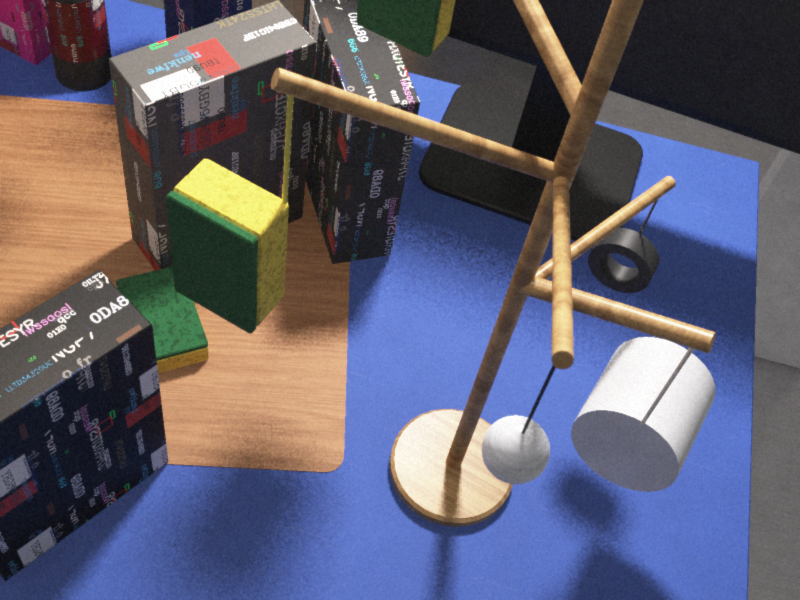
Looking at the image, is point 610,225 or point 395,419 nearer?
point 610,225

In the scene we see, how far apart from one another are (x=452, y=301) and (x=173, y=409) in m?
0.284

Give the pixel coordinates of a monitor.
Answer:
(659, 66)

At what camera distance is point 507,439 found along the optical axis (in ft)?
1.559

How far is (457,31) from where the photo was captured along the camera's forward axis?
101.5cm

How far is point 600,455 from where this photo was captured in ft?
2.490

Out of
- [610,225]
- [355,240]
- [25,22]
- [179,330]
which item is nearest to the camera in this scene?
[610,225]

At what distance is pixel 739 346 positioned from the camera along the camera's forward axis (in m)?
1.016

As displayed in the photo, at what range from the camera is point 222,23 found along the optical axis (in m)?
0.852

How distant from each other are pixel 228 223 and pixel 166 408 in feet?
1.206

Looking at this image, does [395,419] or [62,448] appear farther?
[395,419]

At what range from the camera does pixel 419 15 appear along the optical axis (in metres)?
0.697

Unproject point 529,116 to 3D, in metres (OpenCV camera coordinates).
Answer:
(0.135, -0.191, 1.079)

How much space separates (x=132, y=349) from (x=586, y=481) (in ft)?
1.380

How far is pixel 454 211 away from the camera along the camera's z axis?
1069 millimetres

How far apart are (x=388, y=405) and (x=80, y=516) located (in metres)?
0.276

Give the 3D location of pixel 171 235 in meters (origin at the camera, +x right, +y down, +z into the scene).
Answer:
(-0.133, -0.038, 0.606)

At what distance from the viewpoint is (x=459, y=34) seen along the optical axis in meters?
1.017
